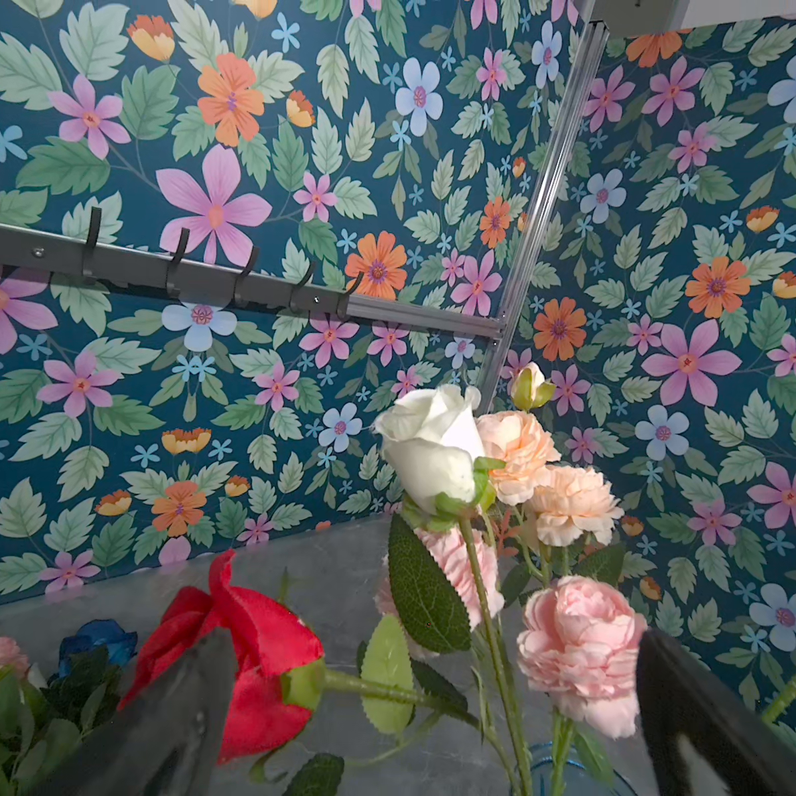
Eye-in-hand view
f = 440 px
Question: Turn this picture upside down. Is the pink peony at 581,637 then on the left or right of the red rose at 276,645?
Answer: left

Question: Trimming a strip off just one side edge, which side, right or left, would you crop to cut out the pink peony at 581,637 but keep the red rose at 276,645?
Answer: right

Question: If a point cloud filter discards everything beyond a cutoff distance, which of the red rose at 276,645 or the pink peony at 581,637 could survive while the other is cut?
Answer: the red rose

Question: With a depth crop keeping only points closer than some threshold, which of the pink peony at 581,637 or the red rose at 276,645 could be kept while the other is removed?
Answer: the red rose

